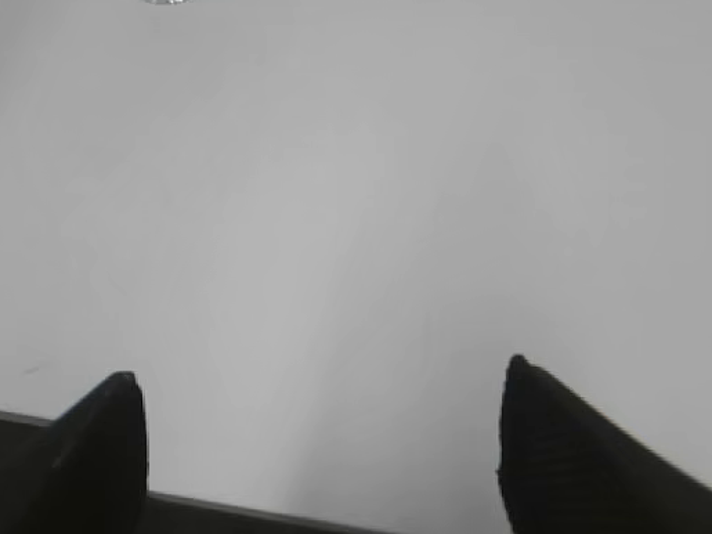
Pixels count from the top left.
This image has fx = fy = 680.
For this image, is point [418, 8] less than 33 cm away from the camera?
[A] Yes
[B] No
[B]
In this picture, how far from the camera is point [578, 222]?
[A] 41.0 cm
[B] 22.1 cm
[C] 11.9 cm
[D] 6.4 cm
[A]
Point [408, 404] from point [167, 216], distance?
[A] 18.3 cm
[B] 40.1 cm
[A]
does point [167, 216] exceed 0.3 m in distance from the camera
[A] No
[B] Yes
[B]
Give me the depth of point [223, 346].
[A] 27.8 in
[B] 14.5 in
[B]
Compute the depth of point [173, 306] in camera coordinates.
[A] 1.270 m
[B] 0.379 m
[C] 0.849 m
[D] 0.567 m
[B]
